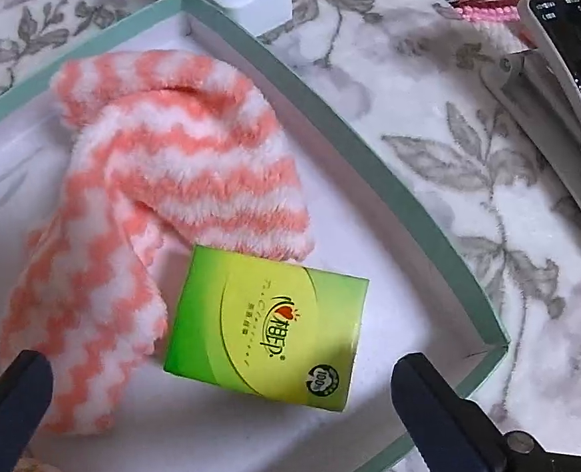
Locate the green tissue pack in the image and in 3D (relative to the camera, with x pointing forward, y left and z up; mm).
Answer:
[265,328], at (134, 8, -31)

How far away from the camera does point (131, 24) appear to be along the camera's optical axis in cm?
18.7

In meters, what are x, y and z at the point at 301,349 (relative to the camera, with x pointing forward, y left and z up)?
(0.132, -0.004, -0.037)

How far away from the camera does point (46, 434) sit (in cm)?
13.5

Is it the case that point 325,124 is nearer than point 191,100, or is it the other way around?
point 191,100

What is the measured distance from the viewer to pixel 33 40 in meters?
0.22

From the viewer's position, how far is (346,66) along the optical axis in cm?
21.2

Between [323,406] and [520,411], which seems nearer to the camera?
[323,406]

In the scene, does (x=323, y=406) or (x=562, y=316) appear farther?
(x=562, y=316)

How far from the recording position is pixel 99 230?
12.2 centimetres

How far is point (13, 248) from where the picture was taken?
0.16 m

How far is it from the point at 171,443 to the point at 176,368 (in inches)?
1.50

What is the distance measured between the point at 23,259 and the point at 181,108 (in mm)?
106

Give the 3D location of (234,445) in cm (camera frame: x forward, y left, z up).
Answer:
(14.1, 1.9, -8.0)

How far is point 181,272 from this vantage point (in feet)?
0.51

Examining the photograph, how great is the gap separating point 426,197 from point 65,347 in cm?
16.5

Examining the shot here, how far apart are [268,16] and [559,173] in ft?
0.61

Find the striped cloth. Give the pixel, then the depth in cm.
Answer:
[172, 165], 13.4 cm

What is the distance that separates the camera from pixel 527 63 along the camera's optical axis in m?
0.20
